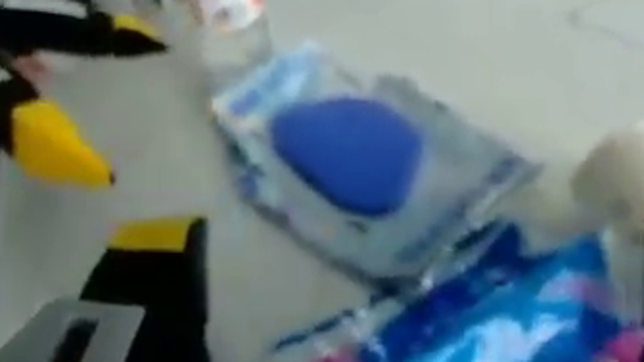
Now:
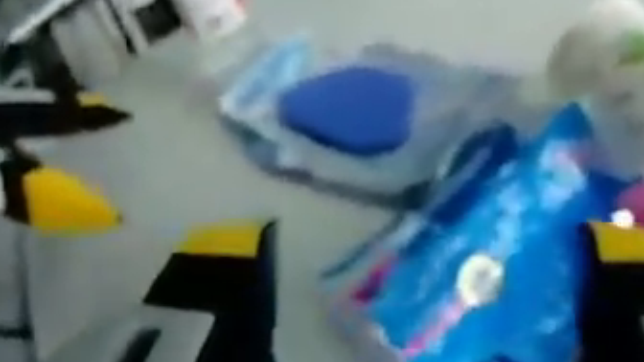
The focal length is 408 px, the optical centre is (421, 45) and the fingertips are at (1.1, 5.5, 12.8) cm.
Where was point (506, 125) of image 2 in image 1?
[514, 226]
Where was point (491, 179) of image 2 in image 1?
[484, 287]
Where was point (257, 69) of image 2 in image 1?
[256, 79]
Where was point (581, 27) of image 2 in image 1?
[624, 141]
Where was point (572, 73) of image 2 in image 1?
[602, 196]
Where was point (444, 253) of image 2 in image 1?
out of view
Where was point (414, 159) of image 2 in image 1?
[405, 239]
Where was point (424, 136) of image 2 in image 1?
[422, 210]
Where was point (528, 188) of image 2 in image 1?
[520, 316]
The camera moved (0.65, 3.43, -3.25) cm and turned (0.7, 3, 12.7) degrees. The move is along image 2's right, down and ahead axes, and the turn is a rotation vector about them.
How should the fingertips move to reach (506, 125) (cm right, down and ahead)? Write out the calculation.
Match in image 1: (514, 226)
Lens distortion: too large to triangulate
Depth ≈ 20.6 cm
Right of the camera = (x - centre x) · depth / focal length = (506 - 421) · 20.6 / 408 = 4.3 cm
Down from the camera = (y - centre y) · depth / focal length = (125 - 45) · 20.6 / 408 = 4.0 cm
From the fingertips = (right, down, depth) - fingertips = (4.3, 4.0, 20.6) - (1.1, 5.5, 12.8) = (3.2, -1.5, 7.8) cm
Between the fingers? no
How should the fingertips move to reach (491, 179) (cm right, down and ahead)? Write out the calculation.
Match in image 1: (484, 287)
Lens distortion: too large to triangulate
Depth ≈ 16.4 cm
Right of the camera ≈ 2.9 cm
Down from the camera ≈ 5.6 cm
From the fingertips = (right, down, depth) - fingertips = (2.9, 5.6, 16.4) - (1.1, 5.5, 12.8) = (1.8, 0.1, 3.6) cm
Between the fingers? no
